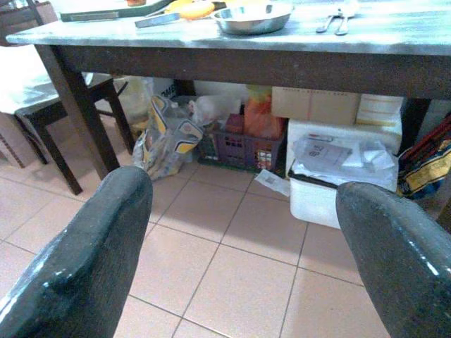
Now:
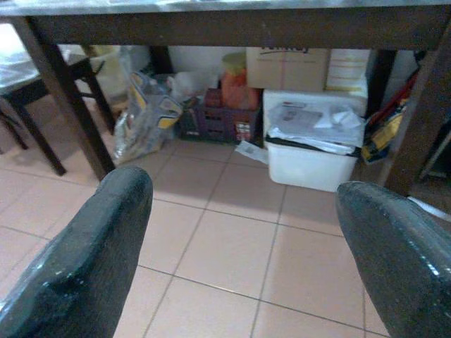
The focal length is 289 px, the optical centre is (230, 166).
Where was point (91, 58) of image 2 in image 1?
[115, 79]
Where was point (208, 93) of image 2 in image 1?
[230, 118]
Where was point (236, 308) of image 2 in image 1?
out of view
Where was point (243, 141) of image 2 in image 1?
[264, 170]
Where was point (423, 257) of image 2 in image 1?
on the gripper
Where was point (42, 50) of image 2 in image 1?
[64, 76]
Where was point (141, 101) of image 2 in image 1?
[161, 124]
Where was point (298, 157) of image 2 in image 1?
[323, 195]
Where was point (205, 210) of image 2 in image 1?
[220, 244]
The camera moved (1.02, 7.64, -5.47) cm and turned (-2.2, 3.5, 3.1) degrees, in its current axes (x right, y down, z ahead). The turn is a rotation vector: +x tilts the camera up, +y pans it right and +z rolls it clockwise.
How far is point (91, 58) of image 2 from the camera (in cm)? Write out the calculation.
In image 1: (115, 79)
Lens distortion: small
Without the rotation = (115, 79) rotated by (2.2, -3.5, -3.1) degrees = (87, 71)
Disparity in y = 71 − 58 = 13 px
Pixels from centre = 71 − 166 = -95 px
Depth = (focal length × move down − pixels from centre × move ahead) ÷ disparity = (289 × 7.64 − (-95) × (-5.47)) ÷ 13 = (2207.96 − 519.65) ÷ 13 = 1688.31 ÷ 13 = 129.9 cm
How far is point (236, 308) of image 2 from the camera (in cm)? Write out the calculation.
In image 1: out of view, so can't triangulate
Estimated depth ≈ 82.3 cm
